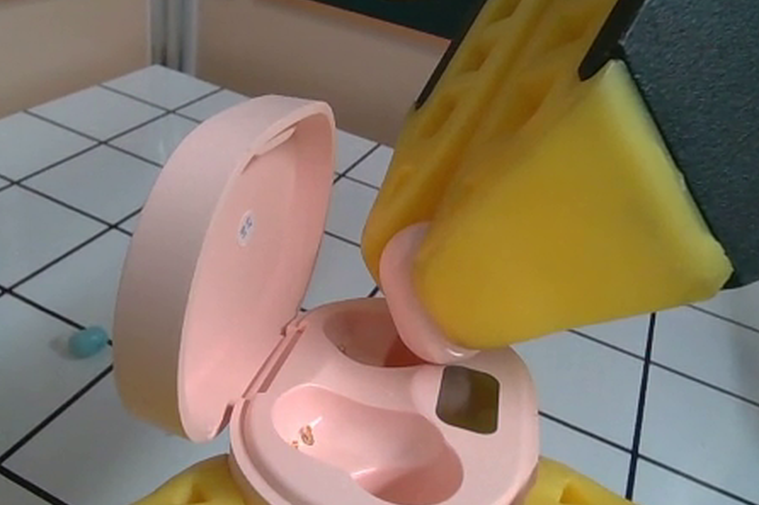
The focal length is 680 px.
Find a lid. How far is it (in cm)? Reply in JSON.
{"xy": [171, 323], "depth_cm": 6.7}
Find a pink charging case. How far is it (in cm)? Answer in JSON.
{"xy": [383, 465], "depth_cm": 8.9}
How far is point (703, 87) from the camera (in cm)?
8.1
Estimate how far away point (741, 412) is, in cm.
46.3
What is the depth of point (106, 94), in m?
0.705
